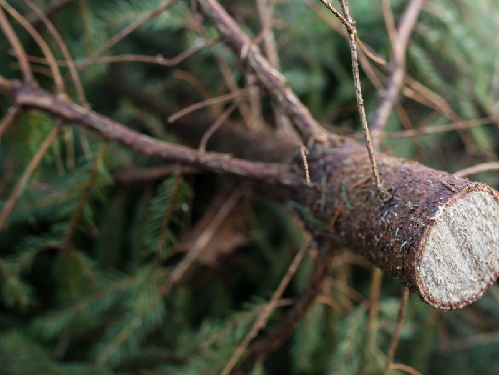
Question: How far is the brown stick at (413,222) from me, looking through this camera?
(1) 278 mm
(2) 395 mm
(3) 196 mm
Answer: (1)

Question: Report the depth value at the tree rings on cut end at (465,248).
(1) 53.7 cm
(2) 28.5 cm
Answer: (2)

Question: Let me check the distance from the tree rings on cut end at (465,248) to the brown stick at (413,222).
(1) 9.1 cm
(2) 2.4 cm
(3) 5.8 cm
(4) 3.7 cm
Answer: (2)

